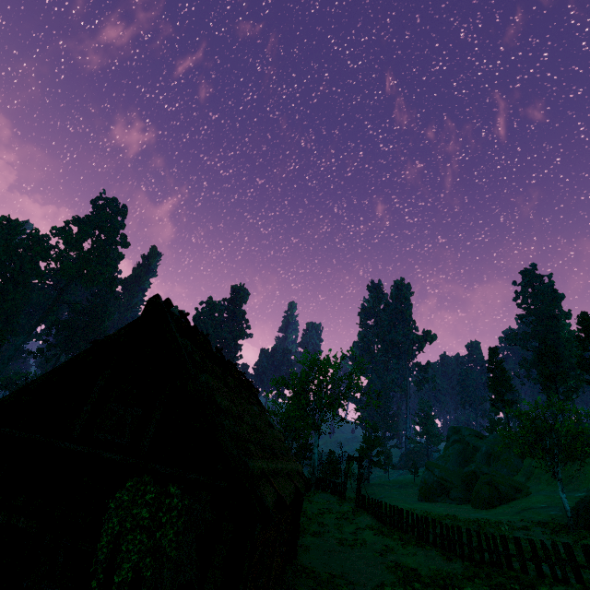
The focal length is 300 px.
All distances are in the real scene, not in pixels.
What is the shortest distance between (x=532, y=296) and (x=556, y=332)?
10.9 meters

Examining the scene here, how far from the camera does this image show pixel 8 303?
65625 mm

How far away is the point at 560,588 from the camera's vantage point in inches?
404

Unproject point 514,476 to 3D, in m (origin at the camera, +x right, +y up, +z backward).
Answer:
(31.07, -25.60, -41.69)

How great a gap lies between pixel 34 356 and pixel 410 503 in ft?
249

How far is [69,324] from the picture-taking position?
6812cm

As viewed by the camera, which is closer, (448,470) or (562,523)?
(562,523)

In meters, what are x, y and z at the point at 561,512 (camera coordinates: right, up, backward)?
(25.02, -20.35, -27.66)

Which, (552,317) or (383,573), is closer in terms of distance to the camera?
(383,573)

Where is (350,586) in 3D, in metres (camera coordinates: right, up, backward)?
(2.47, -12.90, -13.05)

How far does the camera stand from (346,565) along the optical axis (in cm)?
1512

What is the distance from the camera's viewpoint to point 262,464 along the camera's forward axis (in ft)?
26.7

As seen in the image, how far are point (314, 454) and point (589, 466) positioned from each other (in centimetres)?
3200

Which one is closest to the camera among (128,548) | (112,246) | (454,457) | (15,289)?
(128,548)

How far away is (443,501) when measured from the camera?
39250 mm

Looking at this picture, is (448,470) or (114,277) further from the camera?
(114,277)

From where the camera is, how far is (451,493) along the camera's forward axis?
1538 inches

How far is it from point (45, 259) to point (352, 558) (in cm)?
7999

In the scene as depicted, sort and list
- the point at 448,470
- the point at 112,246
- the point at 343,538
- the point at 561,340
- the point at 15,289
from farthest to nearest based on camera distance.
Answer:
the point at 112,246, the point at 15,289, the point at 561,340, the point at 448,470, the point at 343,538

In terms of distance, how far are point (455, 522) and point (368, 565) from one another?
568 inches

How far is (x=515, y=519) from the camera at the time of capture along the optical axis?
91.6 ft

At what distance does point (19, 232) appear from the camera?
67938 millimetres

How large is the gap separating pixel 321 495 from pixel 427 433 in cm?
5597
